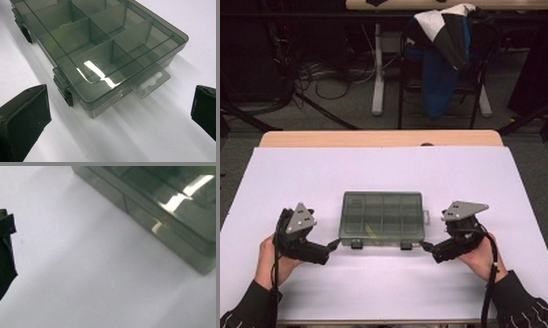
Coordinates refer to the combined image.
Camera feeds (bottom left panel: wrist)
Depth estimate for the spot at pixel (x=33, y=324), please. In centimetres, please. 17.0 centimetres
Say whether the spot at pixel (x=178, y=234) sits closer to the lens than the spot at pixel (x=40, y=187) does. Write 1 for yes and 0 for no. 1
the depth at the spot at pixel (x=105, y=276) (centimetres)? 17.5 centimetres
